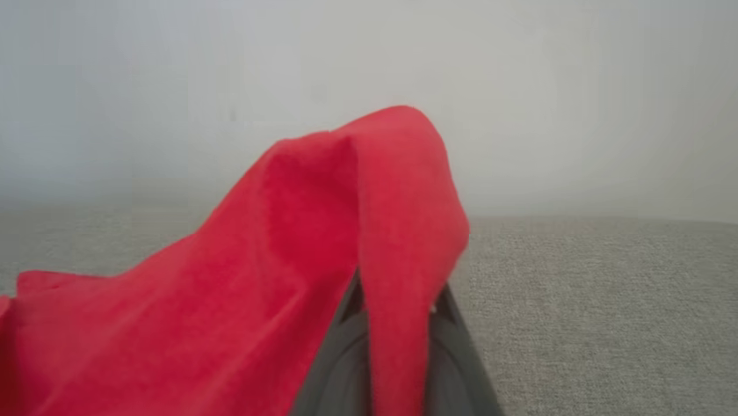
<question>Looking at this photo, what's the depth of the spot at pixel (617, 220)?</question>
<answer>Roughly 26.6 centimeters</answer>
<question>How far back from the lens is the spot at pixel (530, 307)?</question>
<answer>Roughly 20.2 centimeters</answer>
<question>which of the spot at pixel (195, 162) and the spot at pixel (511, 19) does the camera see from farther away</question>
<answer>The spot at pixel (195, 162)</answer>
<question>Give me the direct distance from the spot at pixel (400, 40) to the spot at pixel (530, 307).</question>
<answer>Roughly 22.5 centimeters</answer>
